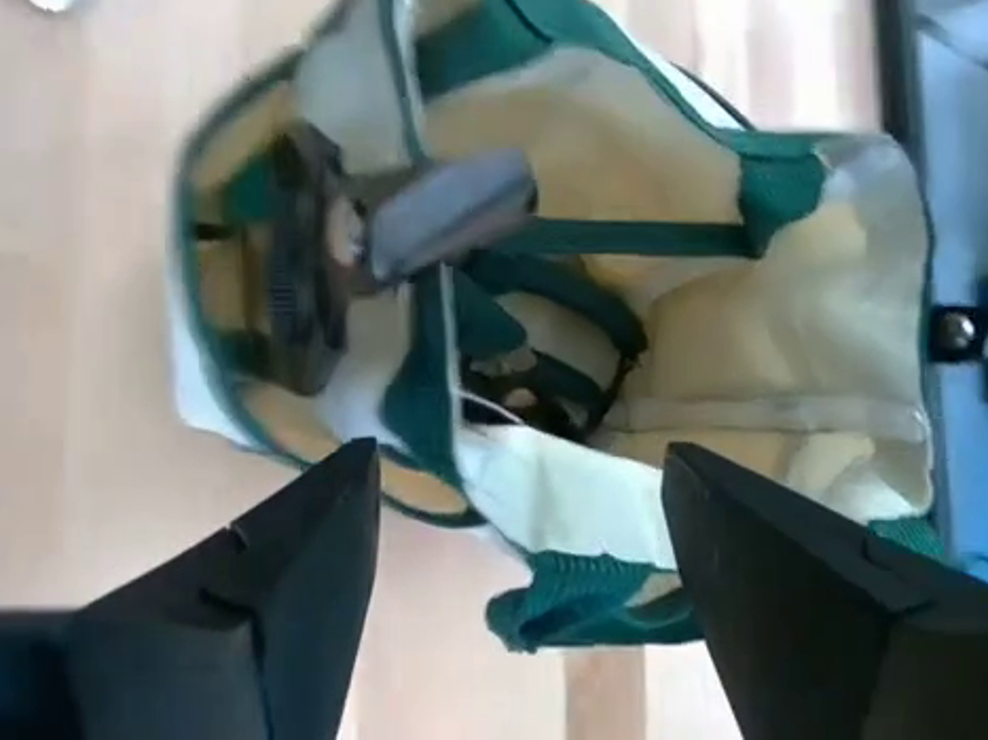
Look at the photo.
Which way is the loop handle @ (576, 347) from the fingertips, left or right, and how far? Answer in cm. A rough figure will do. Write numbers in words. Answer: Right by three centimetres.
Say whether the open bag @ (788, 404) is less than 20 centimetres from the pincer tips. Answer: Yes.
After a 13 centimetres push forward along its pointing axis, is the end effector still shy of the loop handle @ (576, 347)? Answer: Yes.
